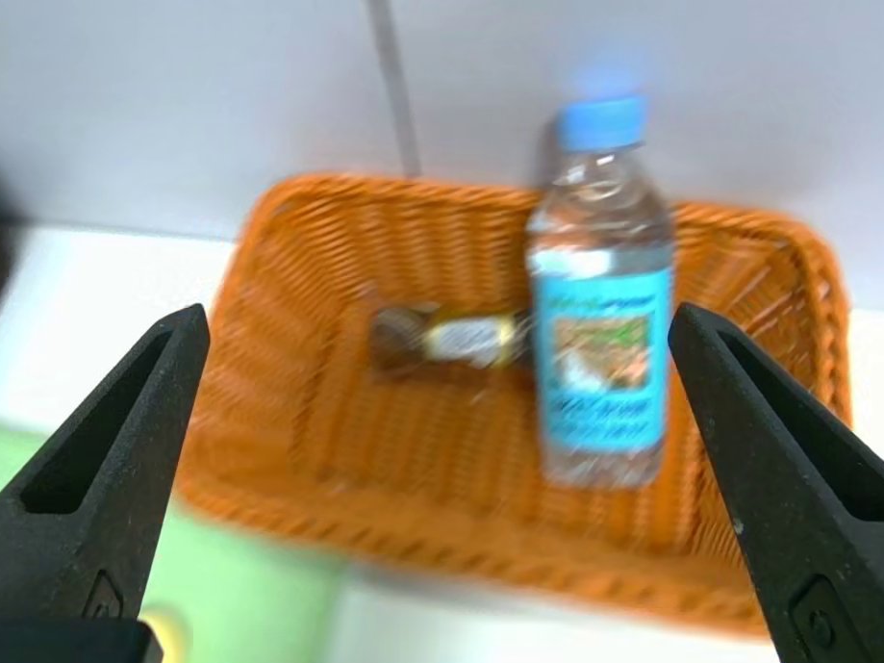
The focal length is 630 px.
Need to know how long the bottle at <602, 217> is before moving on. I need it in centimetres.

approximately 19.3 centimetres

